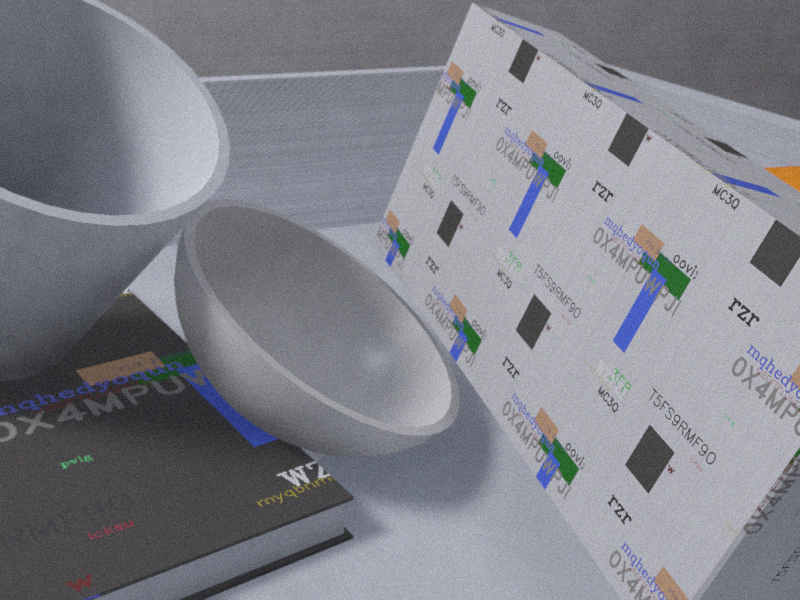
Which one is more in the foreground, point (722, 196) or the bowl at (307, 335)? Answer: point (722, 196)
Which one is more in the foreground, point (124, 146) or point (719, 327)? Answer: point (719, 327)
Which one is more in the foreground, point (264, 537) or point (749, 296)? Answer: point (749, 296)
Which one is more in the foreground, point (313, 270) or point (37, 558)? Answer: point (37, 558)
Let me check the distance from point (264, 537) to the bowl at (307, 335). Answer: 0.09 meters
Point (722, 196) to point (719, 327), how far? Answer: 0.03 meters
